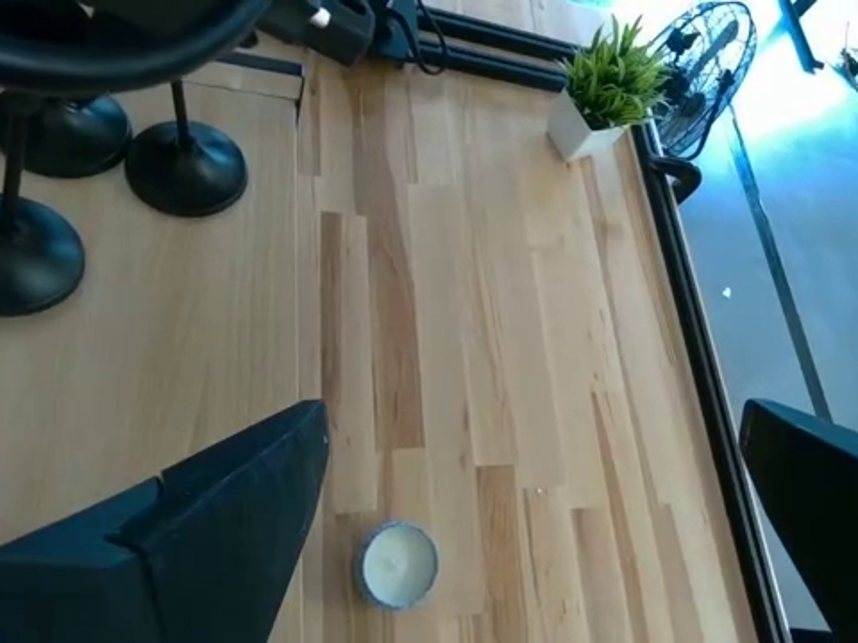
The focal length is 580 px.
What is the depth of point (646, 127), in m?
0.78
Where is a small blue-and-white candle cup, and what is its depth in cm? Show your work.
Position in the image: (395, 565)
Endpoints: (361, 547), (433, 583)
Span in the image = √((433 − 361)² + (583 − 547)²) = 80 px
Real span ≈ 6.2 cm
Distance from the camera = focal length × real span / span in the image = 580 × 6.2 / 80 = 45.0 cm
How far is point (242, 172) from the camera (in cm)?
36.9
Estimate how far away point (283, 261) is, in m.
0.37
